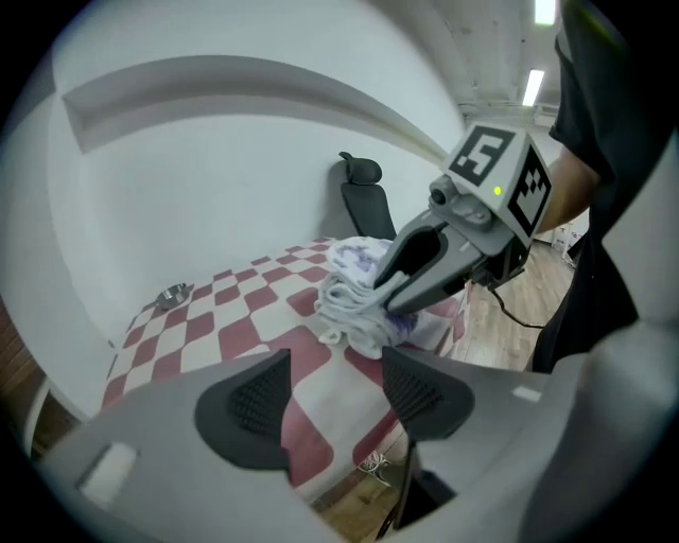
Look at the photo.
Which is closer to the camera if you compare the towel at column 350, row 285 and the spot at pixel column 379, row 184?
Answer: the towel at column 350, row 285
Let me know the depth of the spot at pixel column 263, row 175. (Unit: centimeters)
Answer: 54.7 centimeters
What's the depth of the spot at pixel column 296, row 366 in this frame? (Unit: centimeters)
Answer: 17.7 centimeters
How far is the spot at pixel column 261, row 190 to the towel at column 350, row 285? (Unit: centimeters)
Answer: 59.4 centimeters
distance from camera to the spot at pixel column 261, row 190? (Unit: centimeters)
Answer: 55.9 centimeters
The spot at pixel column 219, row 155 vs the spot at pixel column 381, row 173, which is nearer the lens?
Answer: the spot at pixel column 219, row 155
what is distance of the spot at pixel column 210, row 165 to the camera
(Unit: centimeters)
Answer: 40.6 centimeters
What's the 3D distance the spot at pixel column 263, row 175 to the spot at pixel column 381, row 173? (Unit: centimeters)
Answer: 69.0 centimeters
